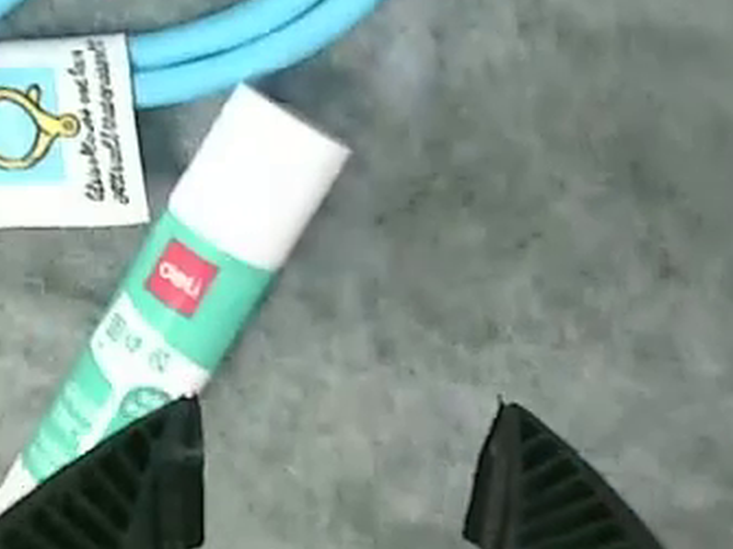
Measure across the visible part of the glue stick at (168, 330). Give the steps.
Actual size ~ 2.1 cm
Endpoints: (114, 297), (220, 362)
Size in pixels = sqrt((220 - 114)**2 + (362 - 297)**2) = 124 px
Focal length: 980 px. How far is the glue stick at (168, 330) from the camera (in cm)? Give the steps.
Distance = focal length * actual size / size in pixels = 980 * 2.1 / 124 = 16.6 cm
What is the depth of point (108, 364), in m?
0.16
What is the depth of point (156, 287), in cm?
15.7
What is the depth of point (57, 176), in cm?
16.4
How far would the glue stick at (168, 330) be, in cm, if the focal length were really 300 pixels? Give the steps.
Distance = focal length * actual size / size in pixels = 300 * 2.1 / 124 = 5.1 cm
